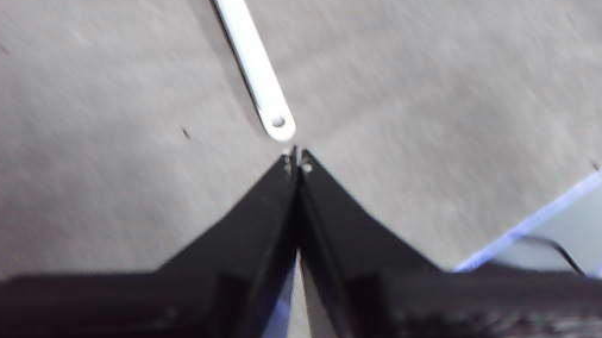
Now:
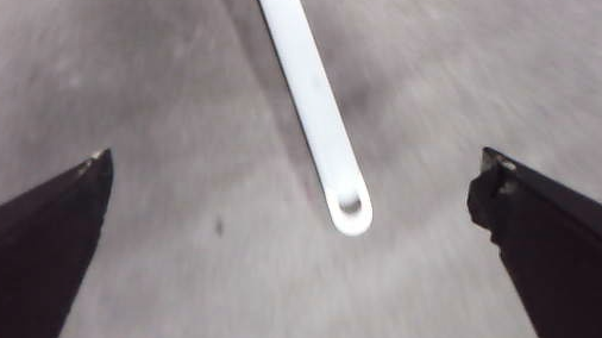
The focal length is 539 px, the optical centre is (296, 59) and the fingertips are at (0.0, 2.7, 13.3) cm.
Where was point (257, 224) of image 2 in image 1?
[212, 132]
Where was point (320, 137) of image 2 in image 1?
[258, 81]
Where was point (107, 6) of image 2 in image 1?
out of view
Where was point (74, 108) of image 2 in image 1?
[80, 55]
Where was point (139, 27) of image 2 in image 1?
[128, 12]
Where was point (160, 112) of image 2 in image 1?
[141, 61]
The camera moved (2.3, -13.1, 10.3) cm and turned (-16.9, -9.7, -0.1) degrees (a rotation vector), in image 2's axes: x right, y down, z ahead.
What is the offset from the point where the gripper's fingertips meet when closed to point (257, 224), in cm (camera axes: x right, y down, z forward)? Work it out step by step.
Match in image 1: (212, 132)
Lens distortion: small
Without the rotation = (212, 132) rotated by (16.9, 9.7, 0.1) degrees = (304, -29)
Shift in y = -29 - 224 = -253 px
Pixels from centre = -29 - 59 = -88 px
Depth = (focal length * move down - pixels from centre * move ahead) / shift = (539 * (-13.1) - (-88) * 10.3) / (-253) = (-7060.9 - (-906.4)) / (-253) = -6154.5 / (-253) = 24.3 cm
Right of the camera = (x - centre x) * depth / focal length = (257 - 296) * 24.3 / 539 = -1.8 cm
Down from the camera = (y - centre y) * depth / focal length = (224 - 59) * 24.3 / 539 = 7.4 cm
From the fingertips = (right, down, depth) - fingertips = (-1.8, 7.4, 24.3) - (0.0, 2.7, 13.3) = (-1.8, 4.7, 11.0) cm
Is that point where the fingertips would close? no
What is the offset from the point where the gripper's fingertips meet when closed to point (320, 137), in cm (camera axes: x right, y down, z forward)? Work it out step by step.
Match in image 1: (258, 81)
Lens distortion: small
Without the rotation = (258, 81) rotated by (16.9, 9.7, 0.1) degrees = (351, -82)
Shift in y = -82 - 137 = -219 px
Pixels from centre = -82 - 59 = -141 px
Depth = (focal length * move down - pixels from centre * move ahead) / shift = (539 * (-13.1) - (-141) * 10.3) / (-219) = (-7060.9 - (-1452.3)) / (-219) = -5608.6 / (-219) = 25.6 cm
Right of the camera = (x - centre x) * depth / focal length = (320 - 296) * 25.6 / 539 = 1.1 cm
Down from the camera = (y - centre y) * depth / focal length = (137 - 59) * 25.6 / 539 = 3.7 cm
From the fingertips = (right, down, depth) - fingertips = (1.1, 3.7, 25.6) - (0.0, 2.7, 13.3) = (1.1, 1.0, 12.3) cm
Is that point where the fingertips would close? no
